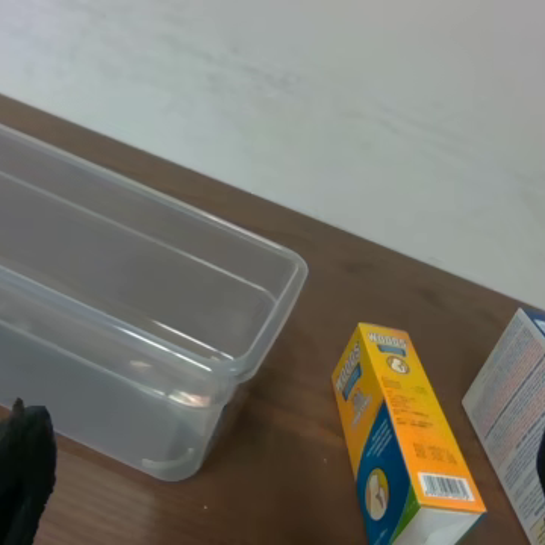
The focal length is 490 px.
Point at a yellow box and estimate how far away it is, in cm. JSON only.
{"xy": [423, 506], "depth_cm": 23.6}
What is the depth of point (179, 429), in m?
0.236
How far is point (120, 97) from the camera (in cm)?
60.0
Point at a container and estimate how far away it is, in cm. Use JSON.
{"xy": [38, 227], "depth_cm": 35.1}
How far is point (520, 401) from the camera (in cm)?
33.6
